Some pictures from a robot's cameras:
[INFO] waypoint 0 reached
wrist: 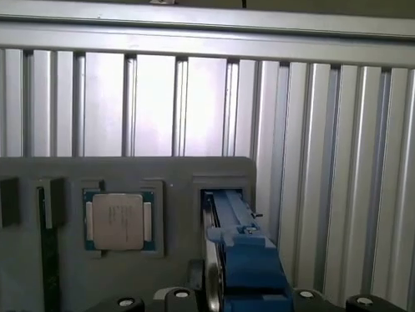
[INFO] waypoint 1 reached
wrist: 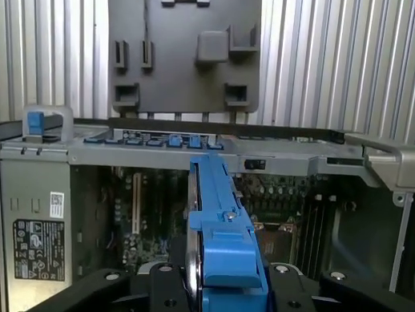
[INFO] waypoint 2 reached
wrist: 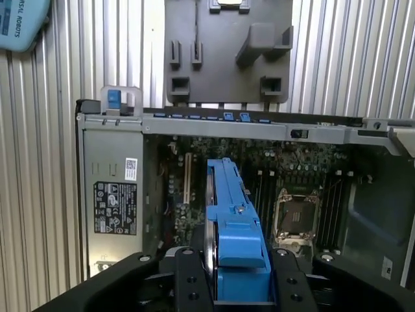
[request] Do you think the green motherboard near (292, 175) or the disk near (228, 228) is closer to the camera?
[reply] disk
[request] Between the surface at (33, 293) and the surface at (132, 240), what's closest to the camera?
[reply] surface at (132, 240)
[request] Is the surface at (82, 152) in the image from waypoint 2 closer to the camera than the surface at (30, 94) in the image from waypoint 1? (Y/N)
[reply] Y
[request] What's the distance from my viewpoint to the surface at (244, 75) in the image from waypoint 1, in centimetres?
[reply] 44.3
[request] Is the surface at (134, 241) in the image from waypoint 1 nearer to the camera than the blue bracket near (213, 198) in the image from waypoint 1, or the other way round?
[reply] blue bracket near (213, 198) in the image from waypoint 1
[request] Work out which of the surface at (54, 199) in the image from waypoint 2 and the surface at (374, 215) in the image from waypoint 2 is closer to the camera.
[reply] surface at (374, 215) in the image from waypoint 2
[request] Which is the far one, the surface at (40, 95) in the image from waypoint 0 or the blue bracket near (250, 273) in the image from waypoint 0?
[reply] surface at (40, 95) in the image from waypoint 0
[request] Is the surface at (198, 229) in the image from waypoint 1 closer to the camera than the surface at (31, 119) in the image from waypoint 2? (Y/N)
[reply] Y
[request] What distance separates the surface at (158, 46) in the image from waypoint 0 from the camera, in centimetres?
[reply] 25.0
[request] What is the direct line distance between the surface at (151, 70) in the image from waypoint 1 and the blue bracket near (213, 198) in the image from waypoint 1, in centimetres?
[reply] 32.1
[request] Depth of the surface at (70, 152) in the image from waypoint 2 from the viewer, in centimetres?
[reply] 45.0
